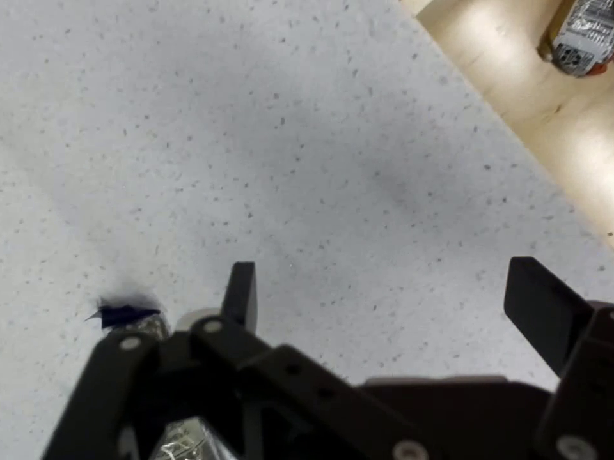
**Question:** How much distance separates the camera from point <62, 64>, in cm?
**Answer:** 24.7 centimetres

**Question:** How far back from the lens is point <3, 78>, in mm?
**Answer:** 258 millimetres

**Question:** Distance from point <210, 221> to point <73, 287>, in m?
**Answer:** 0.104 metres

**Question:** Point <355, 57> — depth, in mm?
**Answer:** 211 millimetres

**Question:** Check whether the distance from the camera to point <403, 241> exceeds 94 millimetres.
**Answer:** Yes

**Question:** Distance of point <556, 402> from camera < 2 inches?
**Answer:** No

